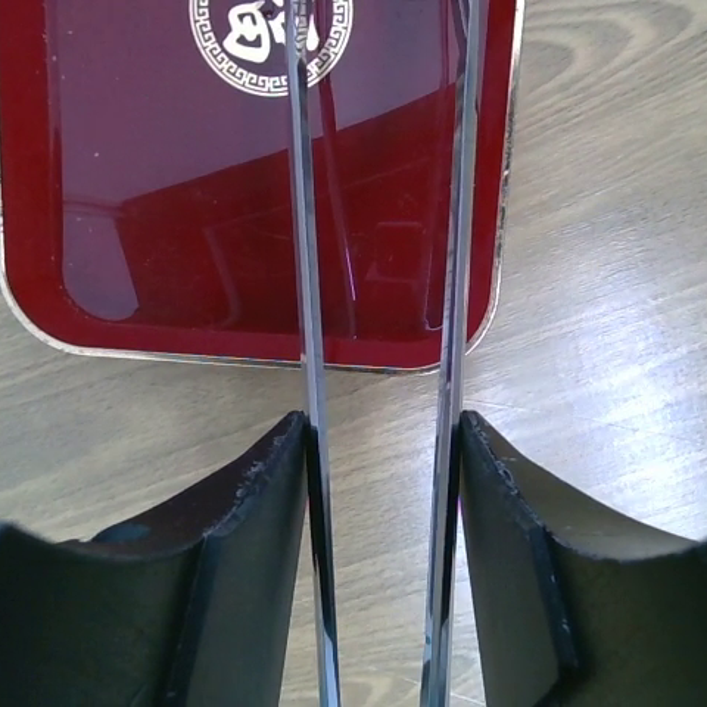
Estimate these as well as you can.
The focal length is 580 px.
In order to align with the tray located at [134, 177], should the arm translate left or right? Left, judging by the image.
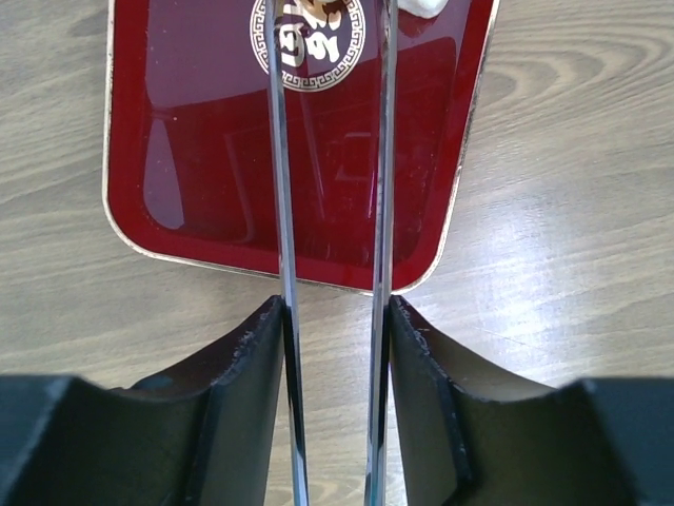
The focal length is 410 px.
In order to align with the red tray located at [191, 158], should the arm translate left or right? Left, judging by the image.
